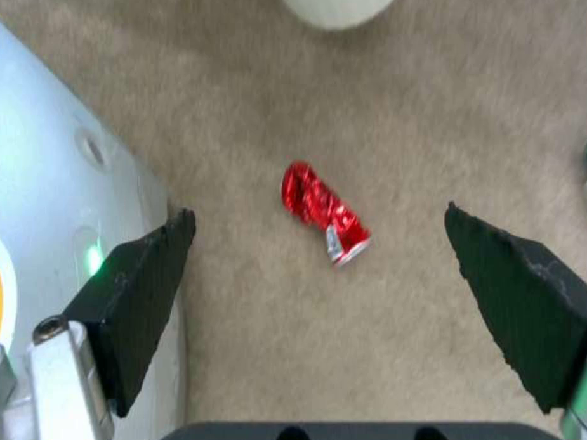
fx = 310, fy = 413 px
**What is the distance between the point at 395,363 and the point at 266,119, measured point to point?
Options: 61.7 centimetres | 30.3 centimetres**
30.3 centimetres

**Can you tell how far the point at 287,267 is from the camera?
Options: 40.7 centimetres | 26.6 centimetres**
40.7 centimetres

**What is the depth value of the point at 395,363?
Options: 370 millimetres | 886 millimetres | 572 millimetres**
370 millimetres

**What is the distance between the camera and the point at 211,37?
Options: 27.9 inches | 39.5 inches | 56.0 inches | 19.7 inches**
19.7 inches

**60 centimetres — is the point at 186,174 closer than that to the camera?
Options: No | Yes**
Yes

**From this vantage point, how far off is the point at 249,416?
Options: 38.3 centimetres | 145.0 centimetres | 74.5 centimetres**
38.3 centimetres

